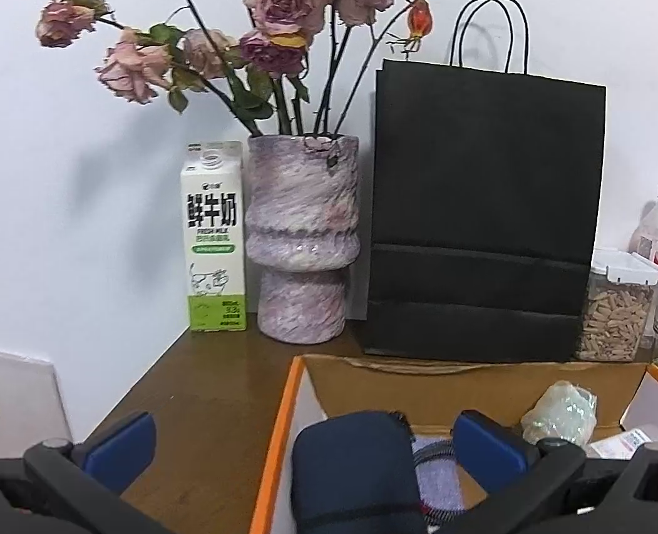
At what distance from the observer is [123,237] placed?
677mm

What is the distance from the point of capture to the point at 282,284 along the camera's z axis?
0.542m

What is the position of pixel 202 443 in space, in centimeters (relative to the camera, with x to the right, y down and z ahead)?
(-10.6, 14.9, 36.5)

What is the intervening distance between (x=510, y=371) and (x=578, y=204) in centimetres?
21.9

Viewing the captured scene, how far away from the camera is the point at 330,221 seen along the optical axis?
1.665ft

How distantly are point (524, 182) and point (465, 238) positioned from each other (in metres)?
0.091

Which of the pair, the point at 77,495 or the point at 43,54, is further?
the point at 43,54

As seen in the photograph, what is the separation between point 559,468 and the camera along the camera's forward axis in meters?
0.081

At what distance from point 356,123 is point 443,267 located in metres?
0.218

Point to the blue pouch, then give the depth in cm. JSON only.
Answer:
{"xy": [353, 475], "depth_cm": 23.9}

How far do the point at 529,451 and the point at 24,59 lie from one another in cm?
86.1

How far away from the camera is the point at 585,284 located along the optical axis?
0.482m

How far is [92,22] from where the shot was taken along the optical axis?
41.7cm

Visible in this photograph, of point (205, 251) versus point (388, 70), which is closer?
point (388, 70)

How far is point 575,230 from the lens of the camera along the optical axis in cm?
46.9

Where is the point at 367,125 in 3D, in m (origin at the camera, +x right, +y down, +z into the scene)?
(0.050, -0.181, 0.579)

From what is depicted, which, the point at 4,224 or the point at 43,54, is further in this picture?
the point at 4,224

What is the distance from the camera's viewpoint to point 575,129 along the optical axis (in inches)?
17.35
